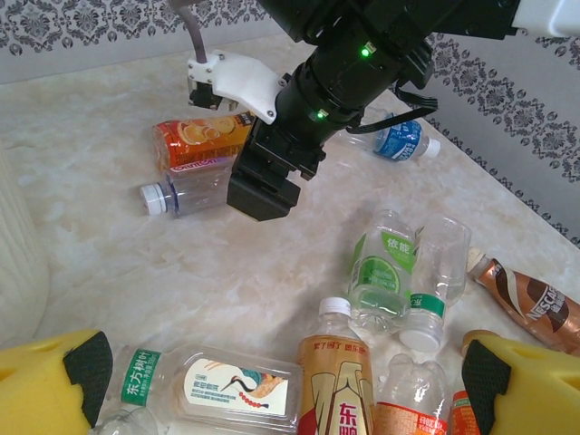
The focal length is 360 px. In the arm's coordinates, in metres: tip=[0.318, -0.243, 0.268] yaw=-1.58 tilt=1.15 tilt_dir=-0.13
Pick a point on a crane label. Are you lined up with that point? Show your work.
Crane label: pixel (213, 385)
Where the gripper would land if lowered vertically: below the image
Offset right in the image: about -0.002 m
Offset up in the image: about 0.035 m
Image right, in the arm's axes = (cos(yaw), sin(yaw)) = (cos(-1.58), sin(-1.58)) = (-0.009, -1.000)
Image up, in the arm's axes = (-sin(yaw), cos(yaw)) = (1.000, -0.009)
Move = offset right * image right + offset up * image up = -0.002 * (-0.009, -1.000) + 0.035 * (1.000, -0.009) = (0.035, 0.002) m
Target = tip + move = (0.318, -0.243) + (0.035, 0.002) = (0.353, -0.241) m
Distance to move = sqrt(0.035^2 + 0.002^2) = 0.035 m
Lined up (within 0.02 m)? 0.035 >= 0.02, so no
